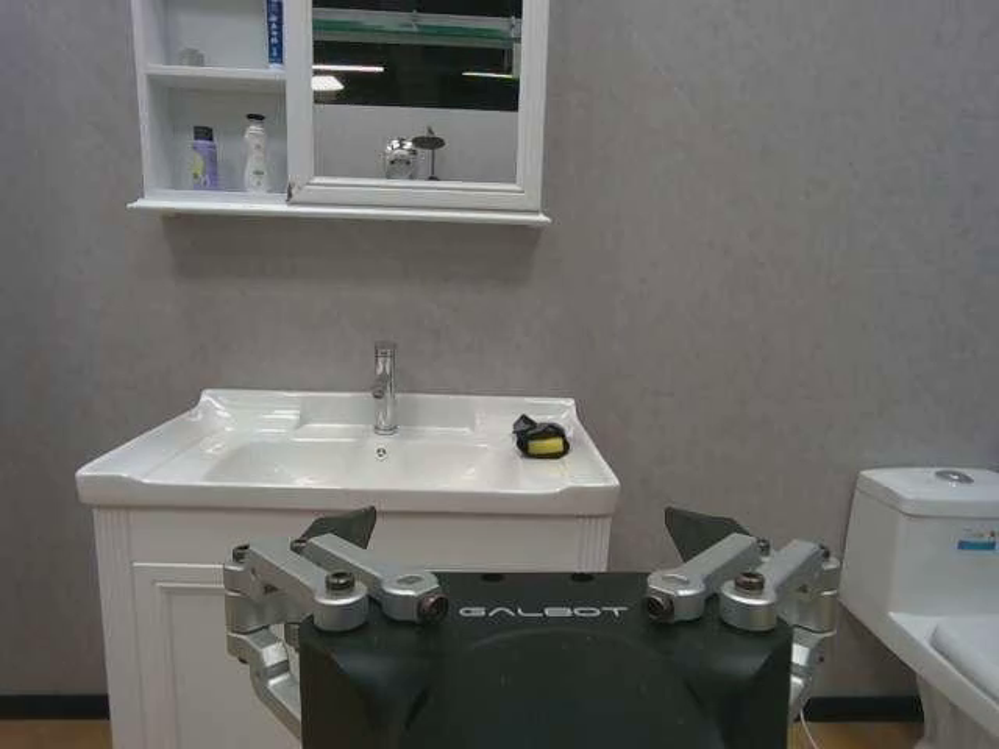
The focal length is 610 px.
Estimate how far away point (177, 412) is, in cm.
131.0
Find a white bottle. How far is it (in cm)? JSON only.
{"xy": [255, 175], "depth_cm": 116.3}
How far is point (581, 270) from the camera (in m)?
1.289
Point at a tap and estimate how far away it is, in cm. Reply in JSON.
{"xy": [383, 390], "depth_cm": 114.8}
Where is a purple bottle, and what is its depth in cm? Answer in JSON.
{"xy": [206, 155], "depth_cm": 115.1}
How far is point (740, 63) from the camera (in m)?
1.218
